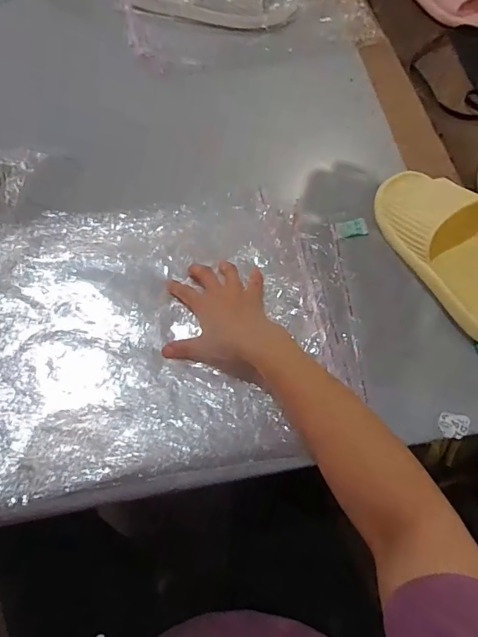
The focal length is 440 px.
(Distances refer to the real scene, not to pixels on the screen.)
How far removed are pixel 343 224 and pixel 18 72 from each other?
2.482ft

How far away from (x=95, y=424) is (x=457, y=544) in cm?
33.4

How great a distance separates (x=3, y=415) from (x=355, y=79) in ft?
2.27

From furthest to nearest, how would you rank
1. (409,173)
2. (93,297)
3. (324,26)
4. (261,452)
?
(324,26) > (409,173) > (93,297) > (261,452)

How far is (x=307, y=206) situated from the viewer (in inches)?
22.72

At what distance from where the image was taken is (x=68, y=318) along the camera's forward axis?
1.637 ft

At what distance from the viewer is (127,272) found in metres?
0.53

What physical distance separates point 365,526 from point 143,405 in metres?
0.24

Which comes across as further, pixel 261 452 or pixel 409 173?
pixel 409 173

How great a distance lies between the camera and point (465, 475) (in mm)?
1074

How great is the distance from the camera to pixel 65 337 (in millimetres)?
491

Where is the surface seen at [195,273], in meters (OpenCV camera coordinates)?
(-0.050, -0.052, 0.505)

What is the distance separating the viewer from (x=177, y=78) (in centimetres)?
68.8

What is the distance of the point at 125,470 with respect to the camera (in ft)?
1.45

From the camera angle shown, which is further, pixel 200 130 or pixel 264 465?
pixel 200 130

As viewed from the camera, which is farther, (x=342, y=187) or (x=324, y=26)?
(x=324, y=26)

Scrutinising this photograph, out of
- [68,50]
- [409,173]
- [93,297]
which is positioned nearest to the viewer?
[93,297]

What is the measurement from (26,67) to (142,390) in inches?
31.12

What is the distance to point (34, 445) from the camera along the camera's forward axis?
0.43m

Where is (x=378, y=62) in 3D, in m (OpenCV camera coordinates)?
(0.228, -0.420, 0.724)

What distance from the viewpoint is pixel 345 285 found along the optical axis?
53.3 centimetres

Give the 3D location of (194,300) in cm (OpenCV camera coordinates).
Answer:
(-5.1, -2.0, 49.9)

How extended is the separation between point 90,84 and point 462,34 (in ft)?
2.50
